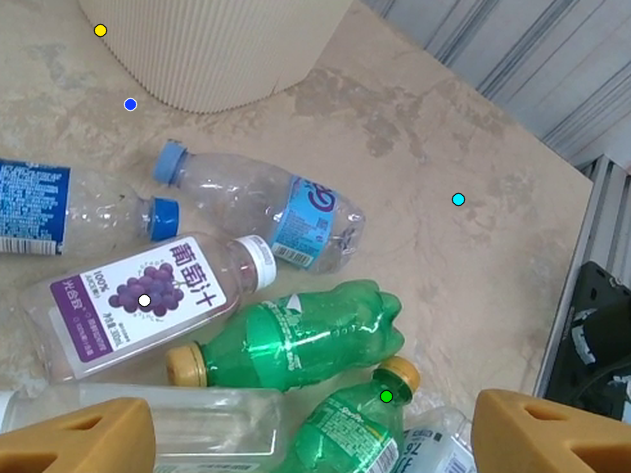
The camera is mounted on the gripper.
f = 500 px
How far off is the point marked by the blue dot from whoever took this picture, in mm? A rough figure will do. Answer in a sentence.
The camera is 421 mm from the point marked by the blue dot.
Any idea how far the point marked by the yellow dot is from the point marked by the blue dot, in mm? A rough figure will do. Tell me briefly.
Around 68 mm, point to point.
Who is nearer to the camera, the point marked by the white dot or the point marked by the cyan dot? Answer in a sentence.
The point marked by the white dot is closer.
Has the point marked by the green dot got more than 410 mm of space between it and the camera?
nope
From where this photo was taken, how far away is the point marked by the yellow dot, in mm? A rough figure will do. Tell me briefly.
417 mm, roughly.
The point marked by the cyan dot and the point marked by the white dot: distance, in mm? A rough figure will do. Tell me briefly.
Roughly 343 mm.
